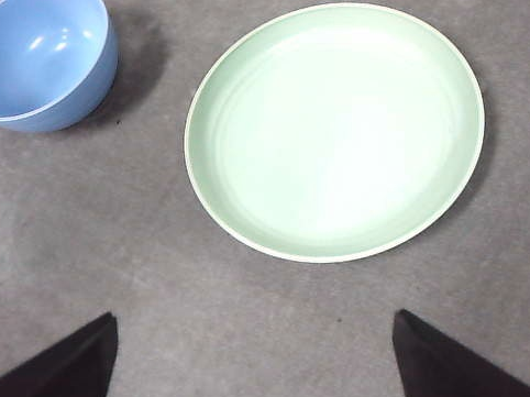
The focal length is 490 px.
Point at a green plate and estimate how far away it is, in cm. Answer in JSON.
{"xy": [335, 124], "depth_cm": 35.6}
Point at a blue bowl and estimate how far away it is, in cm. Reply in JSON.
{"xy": [34, 67], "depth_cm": 43.4}
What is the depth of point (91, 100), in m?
0.39
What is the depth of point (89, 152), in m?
0.40
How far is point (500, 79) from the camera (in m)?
0.35
